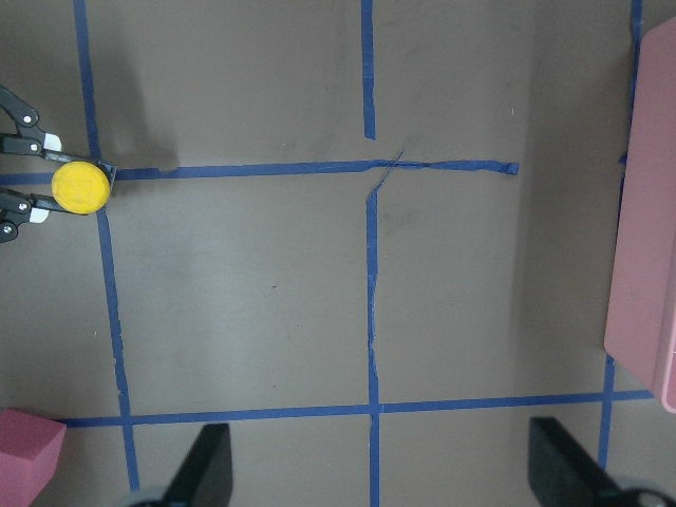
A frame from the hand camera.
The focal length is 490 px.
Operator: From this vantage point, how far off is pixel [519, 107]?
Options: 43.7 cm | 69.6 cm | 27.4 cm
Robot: 43.7 cm
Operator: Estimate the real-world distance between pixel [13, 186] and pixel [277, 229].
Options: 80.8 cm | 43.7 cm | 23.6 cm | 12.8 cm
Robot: 23.6 cm
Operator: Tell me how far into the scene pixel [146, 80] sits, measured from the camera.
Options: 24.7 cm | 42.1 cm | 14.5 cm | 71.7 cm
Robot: 42.1 cm
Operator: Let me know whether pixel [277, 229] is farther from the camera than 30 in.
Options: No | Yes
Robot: No
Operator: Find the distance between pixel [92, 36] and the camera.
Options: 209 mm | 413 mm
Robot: 413 mm
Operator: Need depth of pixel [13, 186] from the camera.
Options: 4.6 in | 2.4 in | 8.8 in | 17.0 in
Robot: 17.0 in
